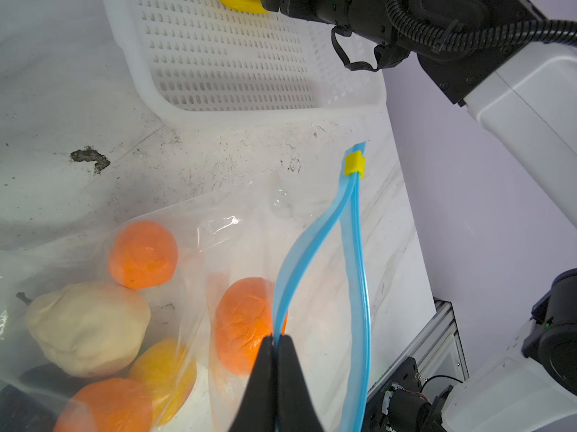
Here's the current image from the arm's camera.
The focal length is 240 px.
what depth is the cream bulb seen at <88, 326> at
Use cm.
The camera is 17.2 cm from the cream bulb seen at <88, 326>.
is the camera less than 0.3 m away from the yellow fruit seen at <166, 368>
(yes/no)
Yes.
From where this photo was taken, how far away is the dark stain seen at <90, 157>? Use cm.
Its depth is about 23.8 cm.
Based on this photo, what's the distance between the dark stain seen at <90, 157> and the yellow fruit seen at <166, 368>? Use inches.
About 8.1 in, straight-line.
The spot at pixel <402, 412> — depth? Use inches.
I'd say 16.5 in.
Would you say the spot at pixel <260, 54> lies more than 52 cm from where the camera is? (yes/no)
No.
